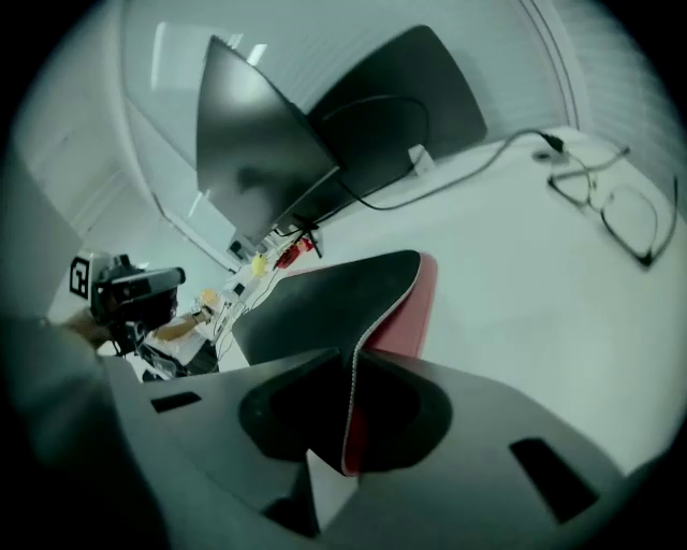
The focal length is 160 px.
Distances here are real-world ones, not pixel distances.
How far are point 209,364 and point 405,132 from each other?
1556 mm

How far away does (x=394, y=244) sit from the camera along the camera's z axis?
0.762 feet

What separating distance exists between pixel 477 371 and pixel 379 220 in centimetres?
28.1

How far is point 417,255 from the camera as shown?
0.607 ft

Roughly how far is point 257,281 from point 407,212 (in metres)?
0.653

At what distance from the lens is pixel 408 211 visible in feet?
0.862

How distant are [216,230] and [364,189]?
1397mm

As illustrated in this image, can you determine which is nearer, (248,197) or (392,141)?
(392,141)

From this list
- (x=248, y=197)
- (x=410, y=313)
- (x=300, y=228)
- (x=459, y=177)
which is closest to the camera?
(x=410, y=313)

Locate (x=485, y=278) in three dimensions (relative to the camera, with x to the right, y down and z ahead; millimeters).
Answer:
(124, 7, 118)

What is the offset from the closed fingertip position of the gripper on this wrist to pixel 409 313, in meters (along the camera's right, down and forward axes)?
(0.069, -0.012, 0.043)

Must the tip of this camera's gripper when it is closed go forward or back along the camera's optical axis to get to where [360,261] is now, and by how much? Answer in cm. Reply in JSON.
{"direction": "forward", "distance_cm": 14.0}

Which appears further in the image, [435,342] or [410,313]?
[410,313]

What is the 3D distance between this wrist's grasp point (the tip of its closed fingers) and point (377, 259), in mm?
145

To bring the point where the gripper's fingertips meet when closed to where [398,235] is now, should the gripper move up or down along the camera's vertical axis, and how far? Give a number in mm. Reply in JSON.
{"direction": "up", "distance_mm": 106}

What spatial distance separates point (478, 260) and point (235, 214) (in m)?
0.693

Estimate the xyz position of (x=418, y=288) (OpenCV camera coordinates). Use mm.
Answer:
(74, 18, 158)

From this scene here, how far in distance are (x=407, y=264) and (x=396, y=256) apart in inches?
0.97

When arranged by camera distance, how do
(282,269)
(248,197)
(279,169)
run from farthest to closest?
1. (282,269)
2. (248,197)
3. (279,169)

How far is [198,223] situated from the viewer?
115.4 centimetres

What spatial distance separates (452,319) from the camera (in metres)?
0.119

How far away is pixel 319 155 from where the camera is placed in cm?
22.4

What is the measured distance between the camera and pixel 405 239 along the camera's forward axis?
22.3 cm

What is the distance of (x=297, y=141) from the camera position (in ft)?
0.705

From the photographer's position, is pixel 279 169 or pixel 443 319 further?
pixel 279 169

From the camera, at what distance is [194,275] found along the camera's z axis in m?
1.903

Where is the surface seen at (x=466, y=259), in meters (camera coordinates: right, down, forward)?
(0.121, -0.012, 0.142)
